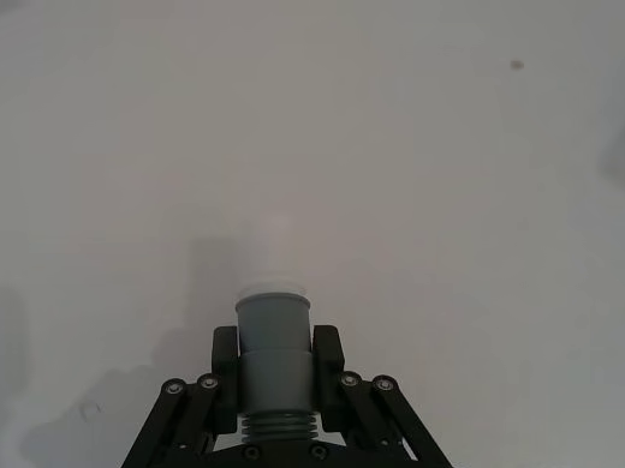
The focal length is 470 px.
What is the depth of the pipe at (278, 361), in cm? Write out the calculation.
True size ≈ 2.3 cm
Opposite edges: (241, 364), (313, 360)
Size in the image = √((313 − 241)² + (364 − 360)²) = 72 px
Depth = focal length × true size ÷ size in the image = 470 × 2.3 ÷ 72 = 15.0 cm
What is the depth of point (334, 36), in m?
0.24
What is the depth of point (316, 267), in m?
0.20
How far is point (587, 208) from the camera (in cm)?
20.4
